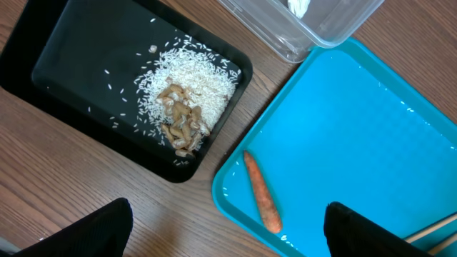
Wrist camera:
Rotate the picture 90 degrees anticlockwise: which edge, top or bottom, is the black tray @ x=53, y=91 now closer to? bottom
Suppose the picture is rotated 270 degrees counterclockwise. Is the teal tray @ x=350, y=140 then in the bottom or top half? bottom
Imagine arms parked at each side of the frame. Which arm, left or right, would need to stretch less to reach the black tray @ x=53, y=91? left
